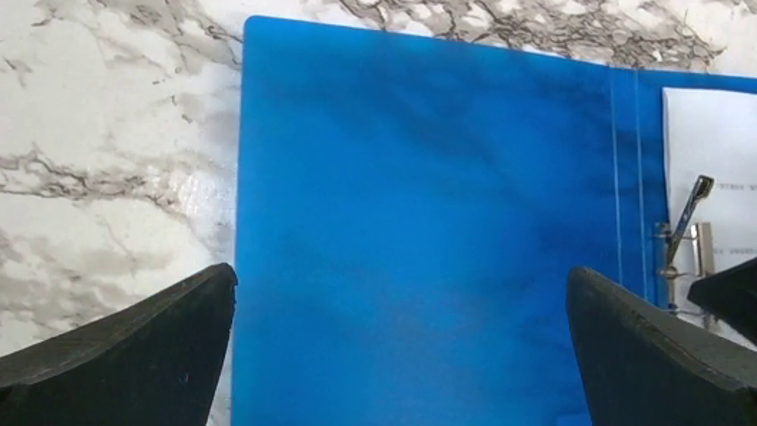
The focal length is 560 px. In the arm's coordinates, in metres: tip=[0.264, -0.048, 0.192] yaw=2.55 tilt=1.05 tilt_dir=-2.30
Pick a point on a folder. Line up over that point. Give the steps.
Folder: pixel (427, 181)
Going straight down, the gripper lands at: (343, 289)
Error right in the image ≈ 0.049 m
Error up in the image ≈ 0.065 m
Image right, in the arm's axes = (cos(yaw), sin(yaw)) = (cos(2.55), sin(2.55)) = (-0.830, 0.558)
Image up, in the arm's axes = (-sin(yaw), cos(yaw)) = (-0.558, -0.830)
Move = error right × image right + error up × image up = 0.049 × (-0.830, 0.558) + 0.065 × (-0.558, -0.830) = (-0.077, -0.027) m
New position = tip + move = (0.264, -0.048) + (-0.077, -0.027) = (0.187, -0.075) m
Length of the move = √((-0.077)² + (-0.027)²) = 0.082 m
Lined up to begin with (within 0.02 m)? 0.082 ≥ 0.02, so no
